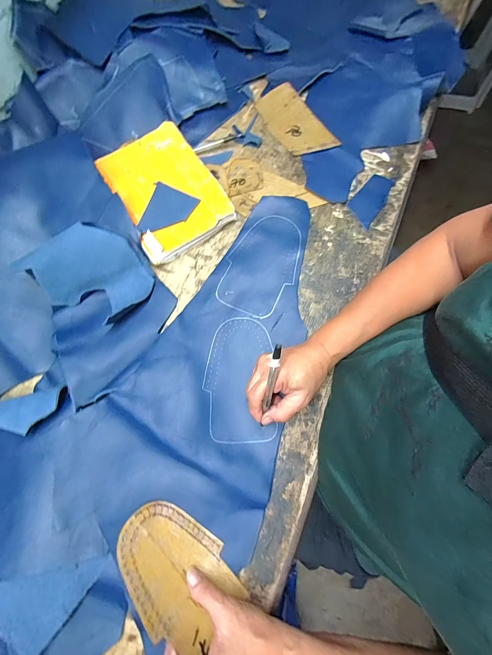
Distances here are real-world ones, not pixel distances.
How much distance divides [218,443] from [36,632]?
0.238 meters

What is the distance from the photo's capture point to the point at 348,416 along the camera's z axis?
293 mm

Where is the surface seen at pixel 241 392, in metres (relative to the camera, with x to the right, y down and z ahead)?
(-0.005, 0.084, 0.367)

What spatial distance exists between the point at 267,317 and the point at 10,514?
36.4 cm

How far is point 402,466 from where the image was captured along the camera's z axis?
0.220 m

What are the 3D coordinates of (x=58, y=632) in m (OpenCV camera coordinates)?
(-0.183, 0.299, 0.279)

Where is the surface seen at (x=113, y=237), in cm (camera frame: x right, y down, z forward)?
(-17.2, -11.7, 37.2)

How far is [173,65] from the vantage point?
0.459m

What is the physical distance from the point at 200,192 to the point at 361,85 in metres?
0.340

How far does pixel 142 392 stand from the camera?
34.2 centimetres

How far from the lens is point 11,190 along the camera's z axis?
1.256ft

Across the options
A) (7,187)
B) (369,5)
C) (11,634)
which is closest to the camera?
(11,634)

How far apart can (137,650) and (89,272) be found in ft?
1.409

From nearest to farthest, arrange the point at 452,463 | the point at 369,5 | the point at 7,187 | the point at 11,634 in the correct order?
the point at 452,463 → the point at 11,634 → the point at 7,187 → the point at 369,5

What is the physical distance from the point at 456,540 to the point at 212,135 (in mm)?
583

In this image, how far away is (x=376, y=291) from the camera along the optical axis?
1.066ft

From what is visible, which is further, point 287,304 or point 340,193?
point 340,193

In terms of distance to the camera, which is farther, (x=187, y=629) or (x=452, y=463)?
(x=187, y=629)

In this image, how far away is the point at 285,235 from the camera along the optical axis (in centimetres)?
42.6

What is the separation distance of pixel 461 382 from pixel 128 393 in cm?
32.6

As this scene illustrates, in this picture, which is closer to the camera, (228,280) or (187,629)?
(187,629)

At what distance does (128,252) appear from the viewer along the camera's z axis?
1.266ft

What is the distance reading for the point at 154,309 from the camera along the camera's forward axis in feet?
1.324
